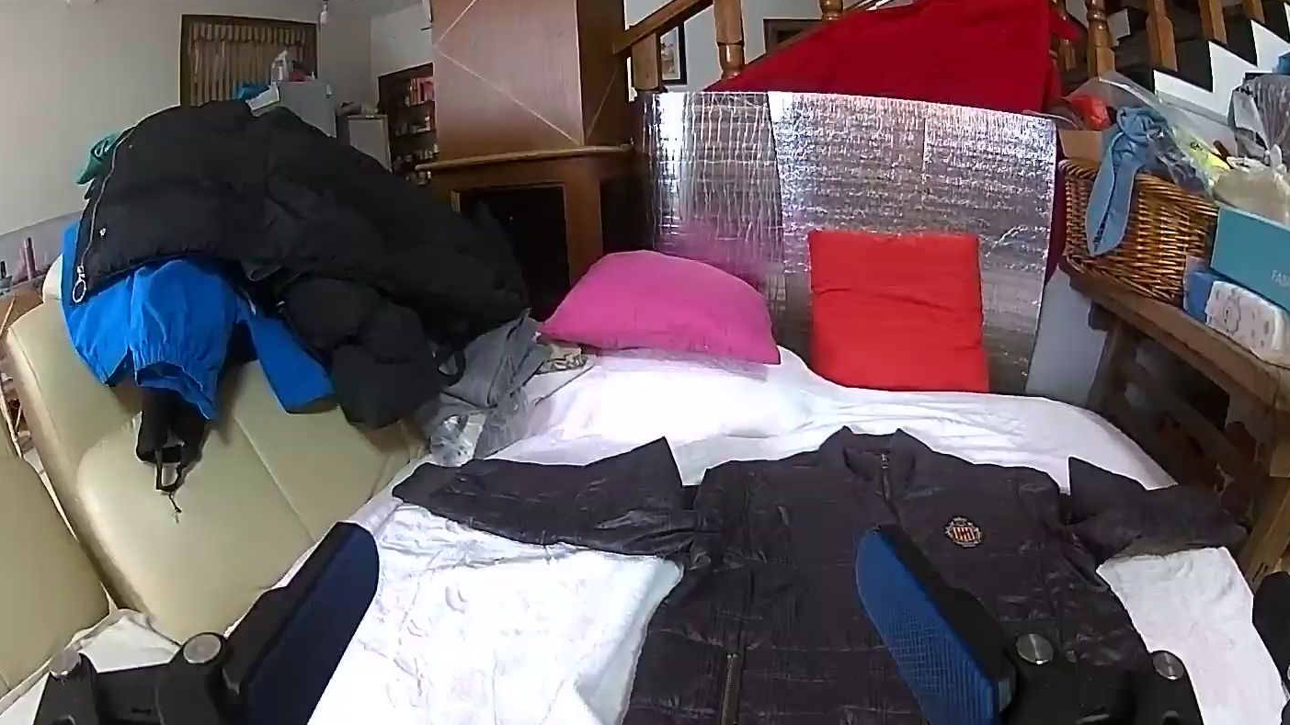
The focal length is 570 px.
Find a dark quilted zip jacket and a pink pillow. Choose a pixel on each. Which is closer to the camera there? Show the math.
Dark quilted zip jacket: pixel (810, 616), depth ≈ 46.9 cm
Pink pillow: pixel (663, 307), depth ≈ 92.5 cm
Comparison: 46.9 < 92.5
Closer to the camera: dark quilted zip jacket
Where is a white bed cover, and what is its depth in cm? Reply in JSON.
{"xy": [486, 642], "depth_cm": 49.3}
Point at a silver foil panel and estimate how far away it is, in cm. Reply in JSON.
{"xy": [854, 175], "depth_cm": 114.9}
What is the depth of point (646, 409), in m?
0.910
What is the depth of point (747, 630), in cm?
46.1
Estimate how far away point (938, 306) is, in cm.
105.3
